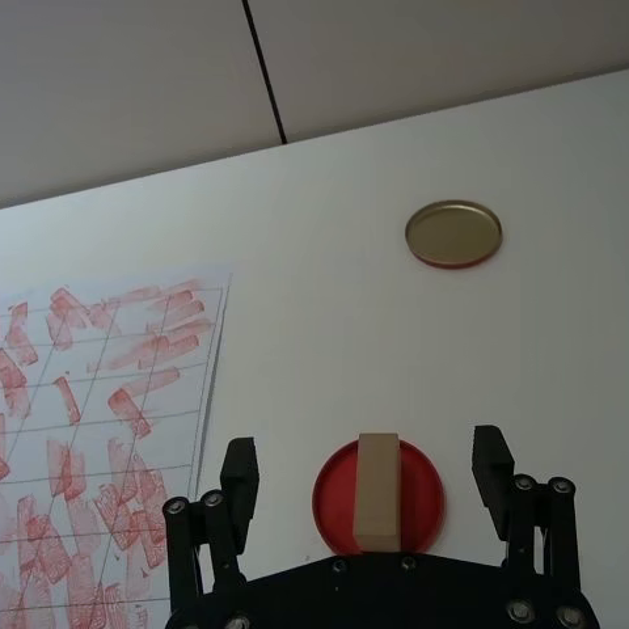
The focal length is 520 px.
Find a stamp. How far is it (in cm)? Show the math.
Location: (378, 488)
Edges: (357, 492), (400, 492)
Apparent span = 400 - 357 = 43 px
True span ≈ 1.9 cm
Depth = focal length * true span / apparent span = 520 * 1.9 / 43 = 23.0 cm
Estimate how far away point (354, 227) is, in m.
0.390
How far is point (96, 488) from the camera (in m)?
0.287
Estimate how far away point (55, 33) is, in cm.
37.3
